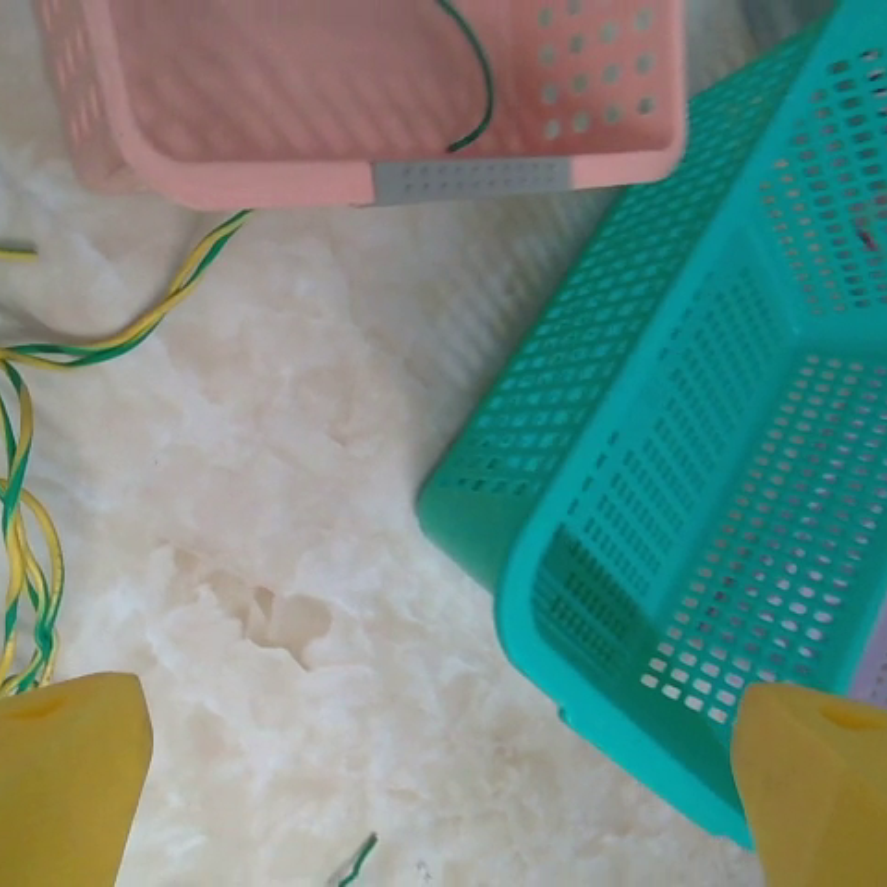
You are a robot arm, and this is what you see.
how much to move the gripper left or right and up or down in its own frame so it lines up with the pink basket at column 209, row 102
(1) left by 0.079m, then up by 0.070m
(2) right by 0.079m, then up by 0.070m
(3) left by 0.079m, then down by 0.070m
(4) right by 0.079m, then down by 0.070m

(1) left by 0.079m, then up by 0.070m

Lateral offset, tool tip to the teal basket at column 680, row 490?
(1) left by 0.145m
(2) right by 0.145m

(2) right by 0.145m

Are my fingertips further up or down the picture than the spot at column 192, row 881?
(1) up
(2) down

(1) up

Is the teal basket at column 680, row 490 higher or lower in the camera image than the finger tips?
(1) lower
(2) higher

(2) higher

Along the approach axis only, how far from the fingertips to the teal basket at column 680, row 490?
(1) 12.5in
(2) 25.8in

(1) 12.5in

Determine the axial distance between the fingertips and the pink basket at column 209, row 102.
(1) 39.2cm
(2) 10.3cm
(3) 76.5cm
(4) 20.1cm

(4) 20.1cm

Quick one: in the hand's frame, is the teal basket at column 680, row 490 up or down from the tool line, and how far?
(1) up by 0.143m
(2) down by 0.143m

(2) down by 0.143m

